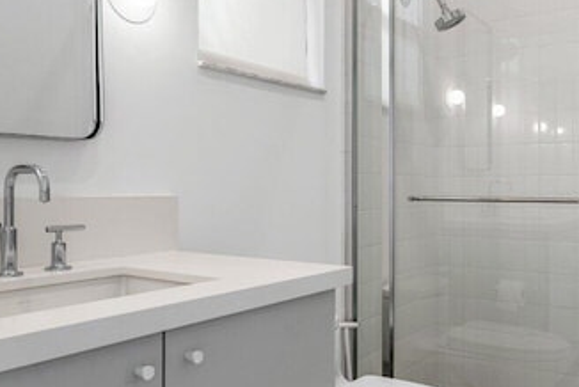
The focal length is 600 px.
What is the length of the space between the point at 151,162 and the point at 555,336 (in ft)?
4.94

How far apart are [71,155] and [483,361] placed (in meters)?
1.61

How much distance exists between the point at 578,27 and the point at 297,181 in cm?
115

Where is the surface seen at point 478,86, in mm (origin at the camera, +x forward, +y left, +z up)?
(2225, -721, 407)

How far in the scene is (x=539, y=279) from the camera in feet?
6.92

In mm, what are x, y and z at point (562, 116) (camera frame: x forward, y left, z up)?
(2125, -1007, 285)

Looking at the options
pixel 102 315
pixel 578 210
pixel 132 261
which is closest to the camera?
pixel 102 315

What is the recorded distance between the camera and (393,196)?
2356mm

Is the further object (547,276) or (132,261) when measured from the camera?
(547,276)

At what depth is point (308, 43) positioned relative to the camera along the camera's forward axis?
2191mm

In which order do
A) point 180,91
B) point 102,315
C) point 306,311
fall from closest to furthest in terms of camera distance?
point 102,315 → point 306,311 → point 180,91

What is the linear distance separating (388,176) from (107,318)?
1.68 meters

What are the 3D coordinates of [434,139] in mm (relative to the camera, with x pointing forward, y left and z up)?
(2296, -568, 210)

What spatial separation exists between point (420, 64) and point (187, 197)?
1.12 m

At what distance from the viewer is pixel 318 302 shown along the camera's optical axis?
1191 mm

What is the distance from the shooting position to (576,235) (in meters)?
2.06

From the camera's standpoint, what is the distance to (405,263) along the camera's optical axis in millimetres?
2347

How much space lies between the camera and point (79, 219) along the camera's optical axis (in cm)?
142

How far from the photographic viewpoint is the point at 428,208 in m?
2.32

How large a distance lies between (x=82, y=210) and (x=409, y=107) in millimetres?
1364

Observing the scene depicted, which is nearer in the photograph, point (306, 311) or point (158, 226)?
point (306, 311)

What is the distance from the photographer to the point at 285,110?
80.1 inches
